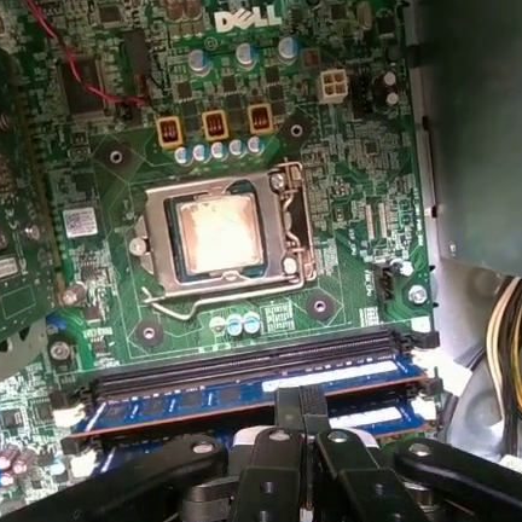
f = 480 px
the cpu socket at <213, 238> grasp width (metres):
0.05
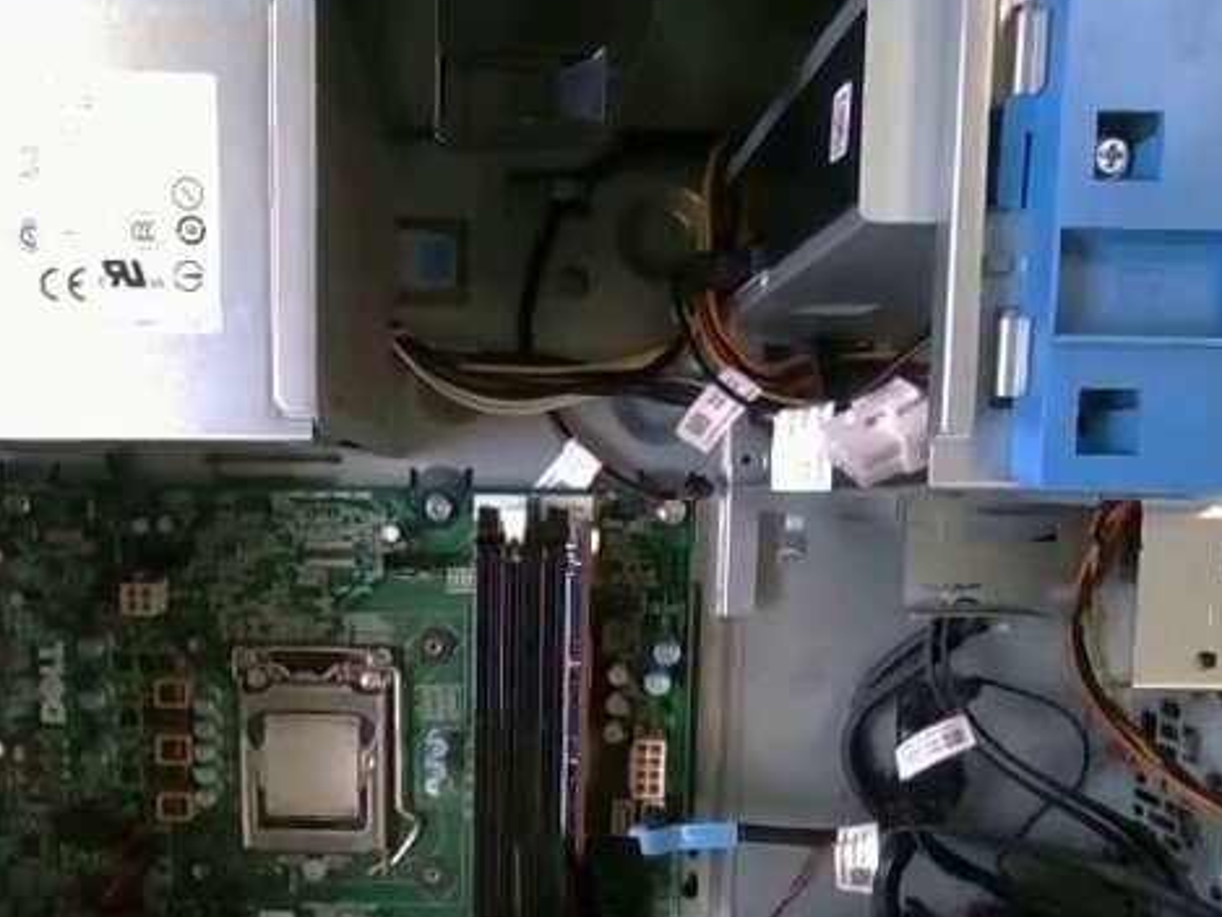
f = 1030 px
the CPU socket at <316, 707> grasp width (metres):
0.05
